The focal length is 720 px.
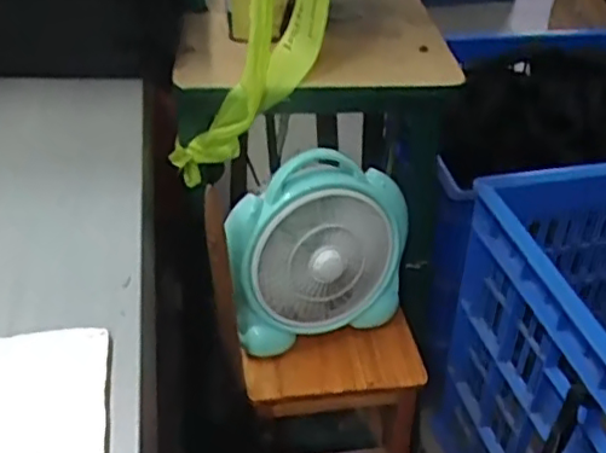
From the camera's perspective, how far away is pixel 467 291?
99.7cm

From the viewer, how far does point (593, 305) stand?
3.854 ft

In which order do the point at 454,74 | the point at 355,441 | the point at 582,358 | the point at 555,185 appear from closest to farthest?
the point at 582,358, the point at 454,74, the point at 555,185, the point at 355,441

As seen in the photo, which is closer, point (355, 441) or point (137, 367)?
point (137, 367)

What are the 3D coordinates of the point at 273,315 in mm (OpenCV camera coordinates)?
(-36, 110, 879)

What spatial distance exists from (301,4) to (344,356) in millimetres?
435

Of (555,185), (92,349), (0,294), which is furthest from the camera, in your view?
(555,185)

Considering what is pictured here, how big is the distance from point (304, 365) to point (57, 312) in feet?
1.366

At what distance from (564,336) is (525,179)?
0.816 feet

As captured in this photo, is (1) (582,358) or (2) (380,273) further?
(2) (380,273)

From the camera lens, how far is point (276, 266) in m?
0.853

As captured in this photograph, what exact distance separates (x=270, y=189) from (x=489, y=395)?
0.422m

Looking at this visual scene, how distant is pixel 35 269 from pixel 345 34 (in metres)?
0.512

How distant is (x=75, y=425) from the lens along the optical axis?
17.48 inches

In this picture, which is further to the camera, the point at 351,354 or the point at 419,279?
the point at 419,279

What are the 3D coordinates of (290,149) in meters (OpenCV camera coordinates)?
(-0.034, -0.216, 2.000)

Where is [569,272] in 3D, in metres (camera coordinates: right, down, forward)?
(0.420, 0.073, 1.132)

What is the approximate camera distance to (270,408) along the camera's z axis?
33.95 inches

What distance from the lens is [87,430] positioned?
0.441 metres

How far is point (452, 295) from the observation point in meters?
1.150

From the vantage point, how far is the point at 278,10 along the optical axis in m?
0.873

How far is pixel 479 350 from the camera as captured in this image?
3.359 feet

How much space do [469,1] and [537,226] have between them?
181.8 centimetres
